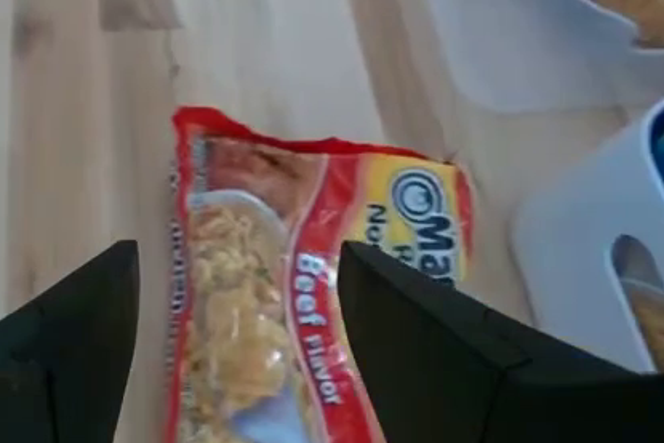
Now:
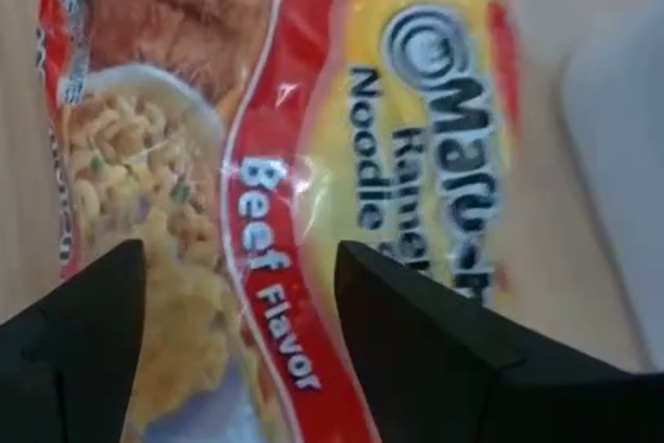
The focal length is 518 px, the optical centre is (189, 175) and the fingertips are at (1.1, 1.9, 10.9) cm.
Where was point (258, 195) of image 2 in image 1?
[307, 278]
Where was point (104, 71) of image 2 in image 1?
[216, 191]
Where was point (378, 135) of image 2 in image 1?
[383, 247]
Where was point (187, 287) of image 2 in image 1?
[262, 331]
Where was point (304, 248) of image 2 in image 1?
[334, 314]
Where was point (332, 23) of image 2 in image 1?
[358, 175]
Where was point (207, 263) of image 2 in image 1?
[274, 316]
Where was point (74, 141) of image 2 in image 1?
[197, 233]
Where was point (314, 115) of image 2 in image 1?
[344, 231]
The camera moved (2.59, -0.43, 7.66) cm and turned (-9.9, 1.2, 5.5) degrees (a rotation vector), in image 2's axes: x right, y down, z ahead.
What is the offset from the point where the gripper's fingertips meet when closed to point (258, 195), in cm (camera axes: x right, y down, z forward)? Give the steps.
Match in image 1: (307, 278)
Lens distortion: small
Corrected for the turn = (307, 278) rotated by (9.9, -1.2, -5.5) degrees = (299, 176)
Shift in x = 299 - 258 = 41 px
Pixels from centre = 299 - 189 = 110 px
Depth = (focal length * move right - pixels from centre * move ahead) / shift = (518 * 2.59 - 110 * 7.66) / 41 = (1341.62 - 842.6) / 41 = 499.02 / 41 = 12.2 cm
Right of the camera = (x - centre x) * depth / focal length = (258 - 189) * 12.2 / 518 = 1.6 cm
Down from the camera = (y - centre y) * depth / focal length = (195 - 175) * 12.2 / 518 = 0.5 cm
From the fingertips = (right, down, depth) - fingertips = (1.6, 0.5, 12.2) - (1.1, 1.9, 10.9) = (0.5, -1.4, 1.3) cm
Between the fingers? no
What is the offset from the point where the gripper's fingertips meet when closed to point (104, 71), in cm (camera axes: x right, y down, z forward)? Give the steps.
Match in image 1: (216, 191)
Lens distortion: small
Corrected for the turn = (216, 191) rotated by (9.9, -1.2, -5.5) degrees = (202, 99)
Shift in x = 202 - 104 = 98 px
Pixels from centre = 202 - 189 = 13 px
Depth = (focal length * move right - pixels from centre * move ahead) / shift = (518 * 2.59 - 13 * 7.66) / 98 = (1341.62 - 99.58) / 98 = 1242.04 / 98 = 12.7 cm
Right of the camera = (x - centre x) * depth / focal length = (104 - 189) * 12.7 / 518 = -2.1 cm
Down from the camera = (y - centre y) * depth / focal length = (71 - 175) * 12.7 / 518 = -2.5 cm
From the fingertips = (right, down, depth) - fingertips = (-2.1, -2.5, 12.7) - (1.1, 1.9, 10.9) = (-3.2, -4.4, 1.8) cm
Between the fingers? no
